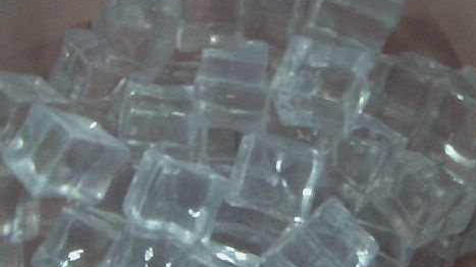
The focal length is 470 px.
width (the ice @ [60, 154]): 3.1 centimetres
